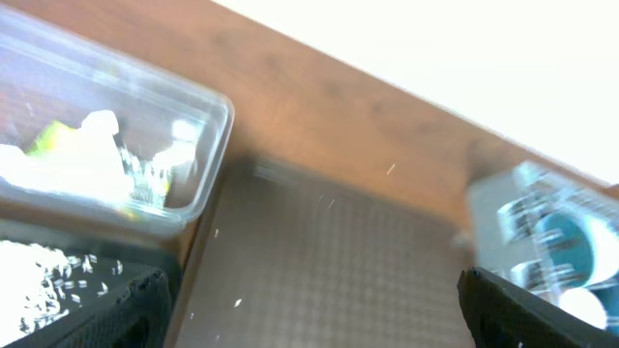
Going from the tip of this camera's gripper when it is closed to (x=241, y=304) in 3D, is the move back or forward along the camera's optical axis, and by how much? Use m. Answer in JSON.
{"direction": "forward", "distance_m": 0.235}

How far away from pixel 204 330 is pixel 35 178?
19.7 centimetres

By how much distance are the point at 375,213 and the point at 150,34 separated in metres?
0.412

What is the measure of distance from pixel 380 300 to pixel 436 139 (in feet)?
1.161

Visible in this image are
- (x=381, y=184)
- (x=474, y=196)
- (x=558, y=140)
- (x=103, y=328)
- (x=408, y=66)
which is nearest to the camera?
(x=103, y=328)

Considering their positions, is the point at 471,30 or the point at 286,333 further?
the point at 471,30

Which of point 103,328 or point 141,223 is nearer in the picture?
point 103,328

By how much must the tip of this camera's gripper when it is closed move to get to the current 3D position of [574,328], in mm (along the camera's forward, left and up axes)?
(-36, -52, 4)

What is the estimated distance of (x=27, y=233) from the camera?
277mm

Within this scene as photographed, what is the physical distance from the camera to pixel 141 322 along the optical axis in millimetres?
85

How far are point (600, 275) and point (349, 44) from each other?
0.531m

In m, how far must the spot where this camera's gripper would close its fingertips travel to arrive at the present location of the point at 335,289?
0.310

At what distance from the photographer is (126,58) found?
406 millimetres

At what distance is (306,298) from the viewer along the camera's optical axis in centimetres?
36.4

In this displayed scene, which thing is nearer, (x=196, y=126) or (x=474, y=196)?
(x=196, y=126)

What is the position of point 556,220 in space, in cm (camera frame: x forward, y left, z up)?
(50.2, -39.6, -7.4)

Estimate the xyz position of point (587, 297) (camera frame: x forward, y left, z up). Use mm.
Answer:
(419, -372, -165)

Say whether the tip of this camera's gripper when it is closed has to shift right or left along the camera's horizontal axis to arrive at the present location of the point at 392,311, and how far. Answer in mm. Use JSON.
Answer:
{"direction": "right", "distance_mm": 106}

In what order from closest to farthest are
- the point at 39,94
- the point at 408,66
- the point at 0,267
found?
the point at 0,267, the point at 39,94, the point at 408,66

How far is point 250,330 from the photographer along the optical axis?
1.060 ft

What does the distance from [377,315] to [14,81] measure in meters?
0.476

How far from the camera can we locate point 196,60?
0.454m

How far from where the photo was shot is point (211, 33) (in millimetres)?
489

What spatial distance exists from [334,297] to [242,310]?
4.44 inches

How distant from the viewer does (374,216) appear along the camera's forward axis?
1.525ft

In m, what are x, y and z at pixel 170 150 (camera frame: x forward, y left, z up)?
(0.355, 0.160, 0.028)

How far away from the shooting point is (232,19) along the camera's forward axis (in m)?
0.523
